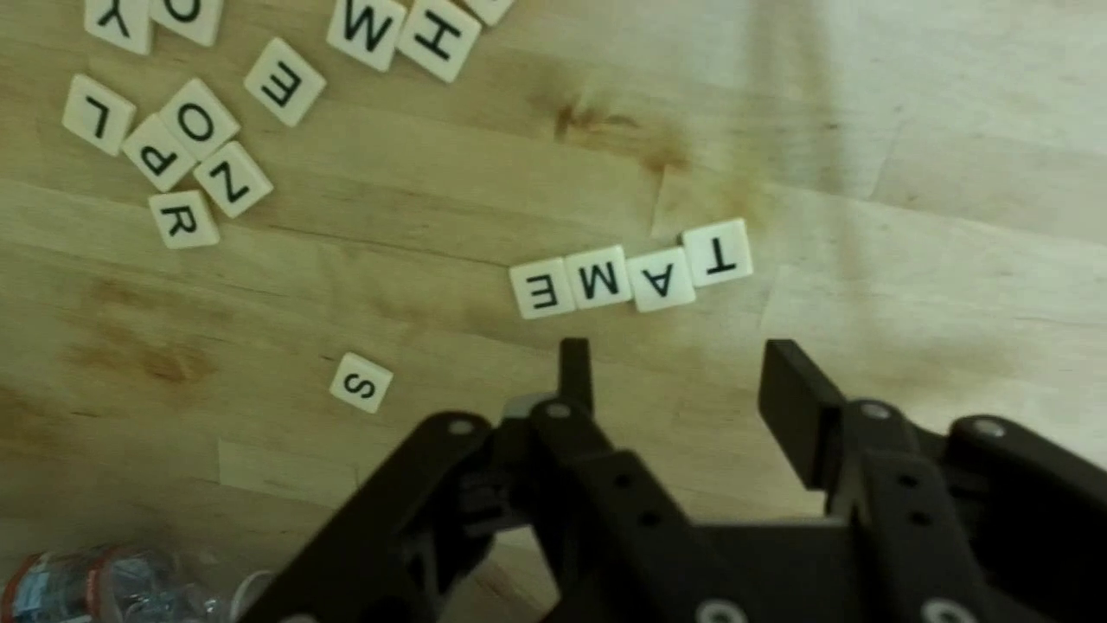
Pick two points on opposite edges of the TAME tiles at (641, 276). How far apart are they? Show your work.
Real size ≈ 7.6 cm
Endpoints: (517, 303), (750, 253)
Size in pixels = √((750 − 517)² + (303 − 253)²) = 238 px
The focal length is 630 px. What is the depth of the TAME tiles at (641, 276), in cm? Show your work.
Depth = focal length × real size / size in pixels = 630 × 7.6 / 238 = 20.1 cm
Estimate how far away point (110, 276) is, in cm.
23.0
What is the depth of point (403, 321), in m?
0.223
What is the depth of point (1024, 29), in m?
0.164
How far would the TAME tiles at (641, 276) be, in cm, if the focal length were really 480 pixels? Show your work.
Depth = focal length × real size / size in pixels = 480 × 7.6 / 238 = 15.3 cm
